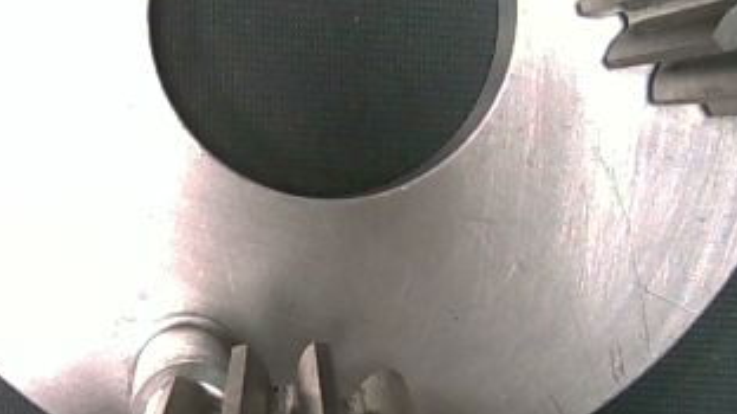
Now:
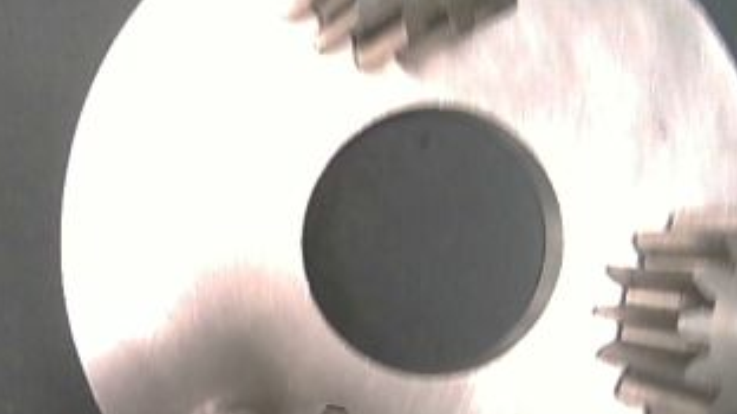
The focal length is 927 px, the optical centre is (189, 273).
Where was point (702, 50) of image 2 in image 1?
out of view
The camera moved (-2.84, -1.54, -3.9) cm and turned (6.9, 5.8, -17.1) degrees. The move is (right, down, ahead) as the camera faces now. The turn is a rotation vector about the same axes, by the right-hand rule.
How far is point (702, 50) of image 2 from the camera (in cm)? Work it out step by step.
In image 1: out of view, so can't triangulate
Depth by eye ≈ 18.1 cm
